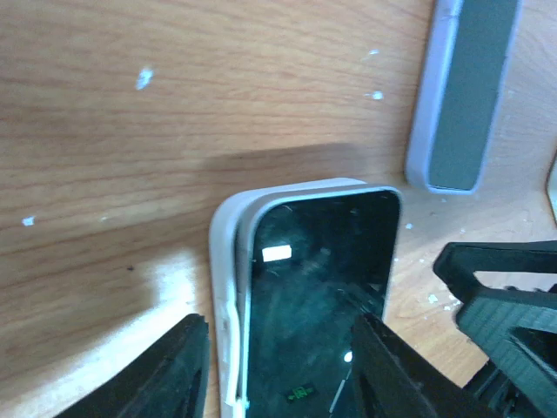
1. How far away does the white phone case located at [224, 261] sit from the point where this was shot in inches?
4.1
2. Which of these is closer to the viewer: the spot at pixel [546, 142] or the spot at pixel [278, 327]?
spot at pixel [278, 327]
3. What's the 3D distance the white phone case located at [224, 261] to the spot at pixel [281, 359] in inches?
1.6
